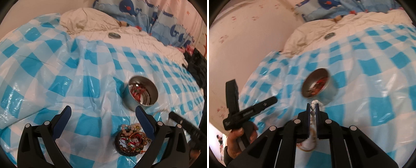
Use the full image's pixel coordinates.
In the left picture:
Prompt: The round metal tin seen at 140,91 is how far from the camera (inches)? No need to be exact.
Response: around 8 in

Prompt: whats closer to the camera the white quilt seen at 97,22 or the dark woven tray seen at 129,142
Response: the dark woven tray

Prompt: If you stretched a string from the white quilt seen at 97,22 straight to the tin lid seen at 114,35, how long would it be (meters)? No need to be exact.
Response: around 0.25 m

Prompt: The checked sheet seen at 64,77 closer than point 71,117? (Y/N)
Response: N

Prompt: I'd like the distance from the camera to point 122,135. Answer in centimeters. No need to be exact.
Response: around 14 cm

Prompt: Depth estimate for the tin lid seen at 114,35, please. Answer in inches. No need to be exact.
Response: around 20 in

